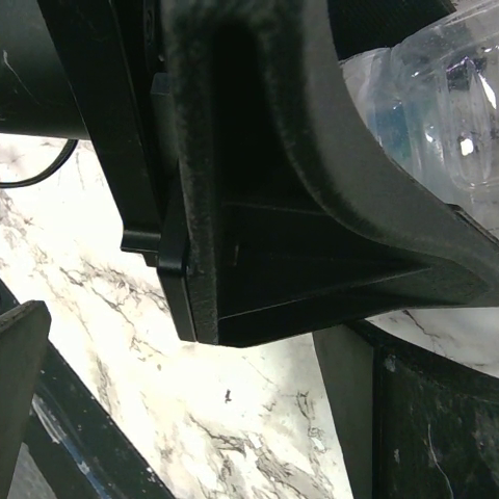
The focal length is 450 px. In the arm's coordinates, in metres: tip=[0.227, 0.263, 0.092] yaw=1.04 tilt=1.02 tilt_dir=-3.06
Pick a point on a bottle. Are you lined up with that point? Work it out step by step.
Bottle: pixel (455, 90)
Where the gripper would land if lowered vertically: (298, 278)
Offset right in the image ~ 0.073 m
Offset up in the image ~ 0.063 m
Image right, in the arm's axes = (cos(yaw), sin(yaw)) = (cos(1.04), sin(1.04)) = (0.506, 0.862)
Image up, in the arm's axes = (-sin(yaw), cos(yaw)) = (-0.862, 0.506)
Move = offset right * image right + offset up * image up = 0.073 * (0.506, 0.862) + 0.063 * (-0.862, 0.506) = (-0.017, 0.095) m
Goal = tip + move = (0.227, 0.263) + (-0.017, 0.095) = (0.210, 0.358) m
Length of the move = sqrt((-0.017)**2 + 0.095**2) = 0.097 m
Lined up (within 0.02 m)? 0.097 >= 0.02, so no
